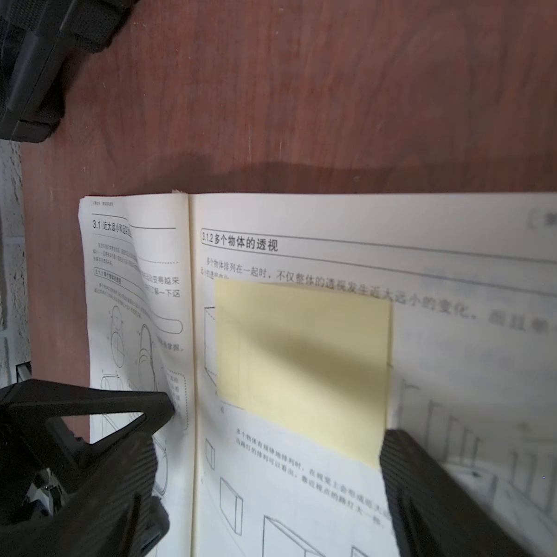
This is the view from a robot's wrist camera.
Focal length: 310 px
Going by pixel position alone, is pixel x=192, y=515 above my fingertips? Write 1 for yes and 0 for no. 0
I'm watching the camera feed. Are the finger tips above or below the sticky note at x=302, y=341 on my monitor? below
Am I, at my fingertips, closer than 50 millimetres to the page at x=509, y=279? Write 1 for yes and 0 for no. 0
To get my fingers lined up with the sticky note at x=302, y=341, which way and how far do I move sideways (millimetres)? right: 11
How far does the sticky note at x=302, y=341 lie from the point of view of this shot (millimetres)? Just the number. 119
